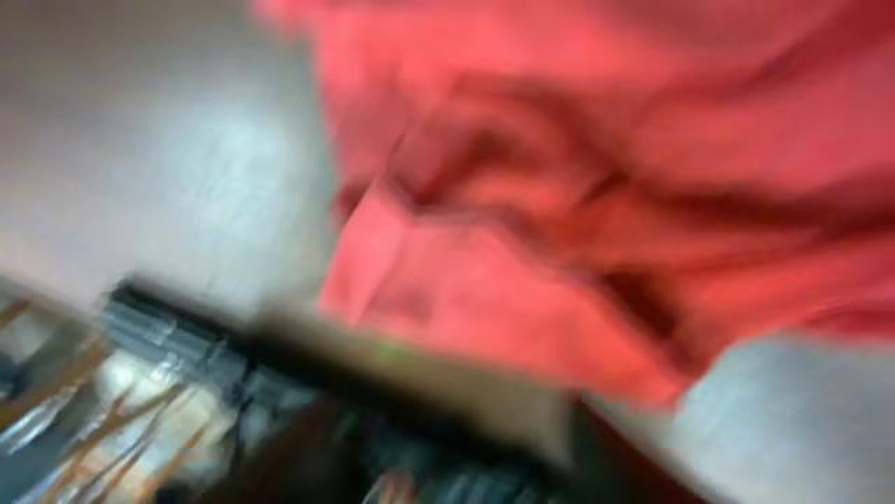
What is the full left/right, up/down, forward/back move of the jaws toward the cloth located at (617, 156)? A rough figure will do.

right 3 in; up 1 in; forward 4 in

